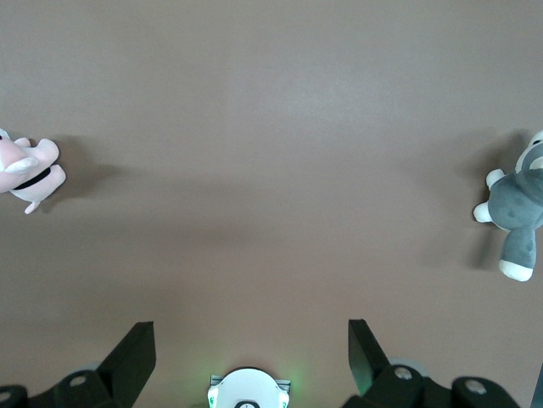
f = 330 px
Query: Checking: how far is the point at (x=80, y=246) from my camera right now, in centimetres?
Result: It's 68.2 cm away.
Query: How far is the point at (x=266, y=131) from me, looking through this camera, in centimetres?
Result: It's 63.5 cm away.
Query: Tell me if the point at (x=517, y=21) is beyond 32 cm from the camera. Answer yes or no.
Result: yes
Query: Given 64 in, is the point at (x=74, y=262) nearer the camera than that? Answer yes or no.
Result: yes
